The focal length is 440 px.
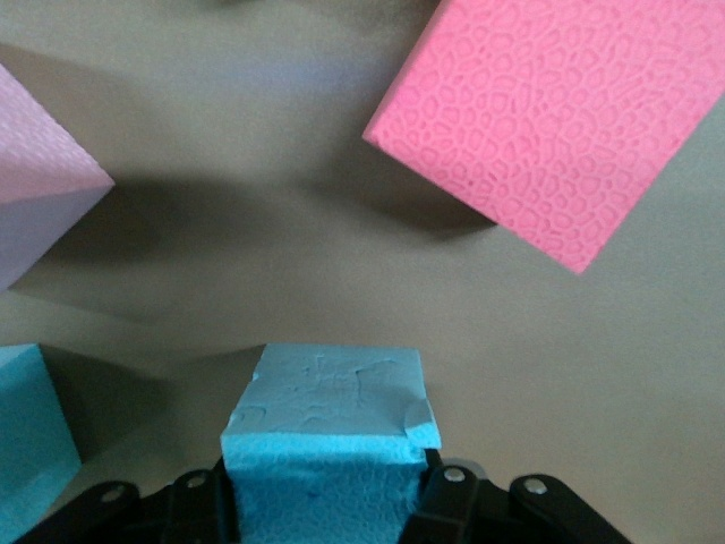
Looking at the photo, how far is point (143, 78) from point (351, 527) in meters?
0.152

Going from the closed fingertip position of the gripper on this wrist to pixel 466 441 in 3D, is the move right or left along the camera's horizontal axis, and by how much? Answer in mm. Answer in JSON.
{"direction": "right", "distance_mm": 54}

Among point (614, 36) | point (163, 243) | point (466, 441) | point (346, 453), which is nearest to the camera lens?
point (614, 36)

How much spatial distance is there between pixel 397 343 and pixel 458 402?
0.038 m

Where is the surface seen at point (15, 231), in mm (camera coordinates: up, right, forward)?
(12, -97, 121)

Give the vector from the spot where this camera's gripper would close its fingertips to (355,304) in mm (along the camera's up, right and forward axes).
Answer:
(48, 7, 3)

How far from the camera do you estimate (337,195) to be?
0.154 meters

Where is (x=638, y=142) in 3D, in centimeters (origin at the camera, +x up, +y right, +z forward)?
(2.8, 5.9, 9.3)

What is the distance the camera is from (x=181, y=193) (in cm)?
15.3

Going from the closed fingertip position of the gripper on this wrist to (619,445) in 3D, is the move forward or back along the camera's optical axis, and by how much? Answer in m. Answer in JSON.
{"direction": "forward", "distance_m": 0.025}

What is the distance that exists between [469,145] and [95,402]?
17.5cm

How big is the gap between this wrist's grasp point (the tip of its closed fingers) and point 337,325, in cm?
4.0

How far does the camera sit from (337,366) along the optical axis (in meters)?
0.154

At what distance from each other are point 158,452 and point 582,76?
19.9cm

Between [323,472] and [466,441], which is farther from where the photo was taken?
[466,441]

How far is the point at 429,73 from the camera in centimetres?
8.8

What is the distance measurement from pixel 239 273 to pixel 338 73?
0.078 meters

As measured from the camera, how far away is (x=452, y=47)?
0.087 m

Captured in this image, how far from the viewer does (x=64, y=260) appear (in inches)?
6.28

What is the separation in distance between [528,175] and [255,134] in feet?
0.306

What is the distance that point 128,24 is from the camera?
13.7 centimetres

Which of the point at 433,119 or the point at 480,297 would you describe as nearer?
the point at 433,119

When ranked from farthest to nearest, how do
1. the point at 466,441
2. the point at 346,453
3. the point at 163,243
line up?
the point at 466,441
the point at 163,243
the point at 346,453

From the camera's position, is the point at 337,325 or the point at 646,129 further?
the point at 337,325

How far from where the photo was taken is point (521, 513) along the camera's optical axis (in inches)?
4.07

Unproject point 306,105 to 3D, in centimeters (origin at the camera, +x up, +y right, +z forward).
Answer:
(5.6, -1.9, 14.5)

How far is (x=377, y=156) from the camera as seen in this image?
0.493 ft
